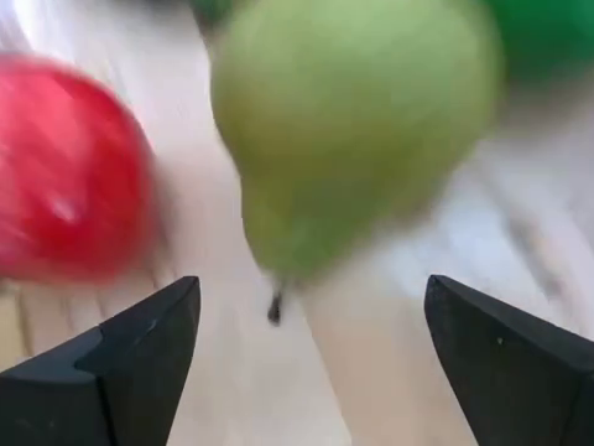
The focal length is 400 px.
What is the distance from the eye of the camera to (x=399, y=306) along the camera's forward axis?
14.3 cm

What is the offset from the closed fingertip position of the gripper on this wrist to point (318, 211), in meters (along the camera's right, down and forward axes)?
(0.001, -0.023, 0.008)

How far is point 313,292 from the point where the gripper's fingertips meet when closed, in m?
0.04

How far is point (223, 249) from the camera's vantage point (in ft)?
0.53

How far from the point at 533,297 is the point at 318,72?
0.10 meters

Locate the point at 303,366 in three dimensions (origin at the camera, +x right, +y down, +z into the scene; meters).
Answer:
(0.002, 0.052, 0.145)

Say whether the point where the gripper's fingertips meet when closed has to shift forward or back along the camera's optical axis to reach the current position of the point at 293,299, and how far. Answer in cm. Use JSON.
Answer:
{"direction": "forward", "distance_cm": 4.2}

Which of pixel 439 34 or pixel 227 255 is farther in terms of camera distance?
pixel 227 255

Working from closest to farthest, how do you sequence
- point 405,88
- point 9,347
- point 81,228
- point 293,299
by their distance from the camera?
point 405,88, point 81,228, point 293,299, point 9,347

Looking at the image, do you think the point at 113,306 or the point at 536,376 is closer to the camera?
the point at 536,376

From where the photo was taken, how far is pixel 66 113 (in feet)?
0.40

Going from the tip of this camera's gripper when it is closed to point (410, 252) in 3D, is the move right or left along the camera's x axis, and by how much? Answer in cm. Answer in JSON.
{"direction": "right", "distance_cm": 3.5}

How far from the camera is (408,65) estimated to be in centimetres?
9.7

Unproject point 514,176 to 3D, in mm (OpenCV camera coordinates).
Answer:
(76, -16, 144)

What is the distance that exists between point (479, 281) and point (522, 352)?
2.84 inches

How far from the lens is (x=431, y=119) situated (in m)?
0.10

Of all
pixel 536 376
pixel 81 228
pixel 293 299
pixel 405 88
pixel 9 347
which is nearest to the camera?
pixel 536 376

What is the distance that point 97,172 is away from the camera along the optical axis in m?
0.12

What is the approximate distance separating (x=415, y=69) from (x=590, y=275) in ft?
0.30

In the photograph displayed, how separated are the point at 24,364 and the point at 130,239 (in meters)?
0.08

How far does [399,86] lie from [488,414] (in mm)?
74

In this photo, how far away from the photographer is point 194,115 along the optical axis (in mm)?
177

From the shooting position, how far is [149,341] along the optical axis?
0.07 meters

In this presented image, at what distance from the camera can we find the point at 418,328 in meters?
0.14

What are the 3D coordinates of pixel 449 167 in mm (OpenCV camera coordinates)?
(43, -16, 116)

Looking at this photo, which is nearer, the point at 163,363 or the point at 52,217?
the point at 163,363

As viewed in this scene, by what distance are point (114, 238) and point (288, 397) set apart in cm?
8.2
